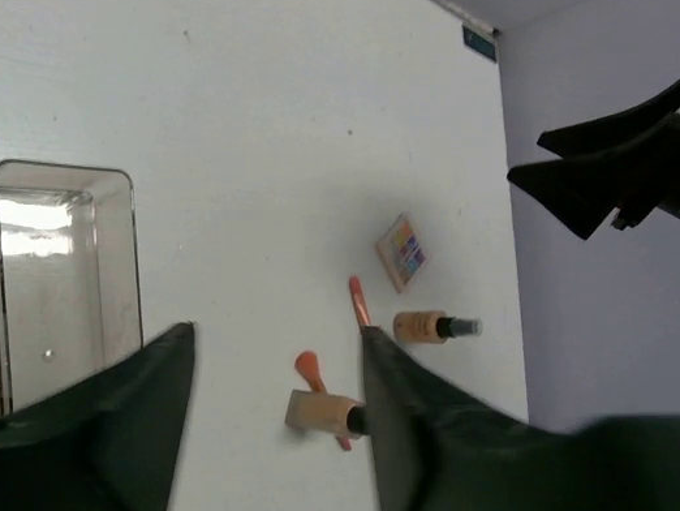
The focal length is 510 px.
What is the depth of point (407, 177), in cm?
62.4
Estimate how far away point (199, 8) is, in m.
0.43
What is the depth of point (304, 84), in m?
0.51
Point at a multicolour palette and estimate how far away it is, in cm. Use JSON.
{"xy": [401, 253], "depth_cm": 60.7}
